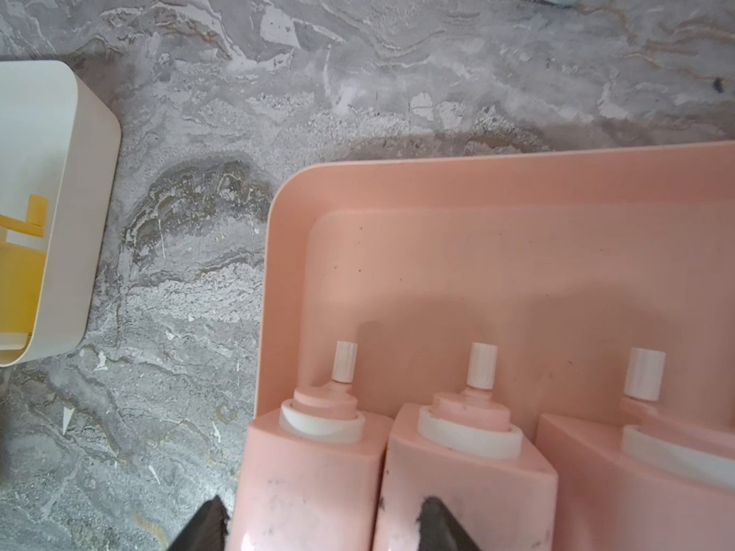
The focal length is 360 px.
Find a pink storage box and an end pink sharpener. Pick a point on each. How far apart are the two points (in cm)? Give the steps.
Pink storage box: at (553, 222), depth ≈ 18.0 cm
End pink sharpener: at (303, 499), depth ≈ 12.6 cm
Difference in the image plane ≈ 16.1 cm
Depth difference = 18.0 − 12.6 = 5.4 cm
Total distance = √(difference in the image plane² + depth difference²) = √(16.1² + 5.4²) = 17.0 cm
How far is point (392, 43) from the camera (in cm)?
21.1
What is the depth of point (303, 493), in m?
0.127
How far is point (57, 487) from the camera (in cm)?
26.1
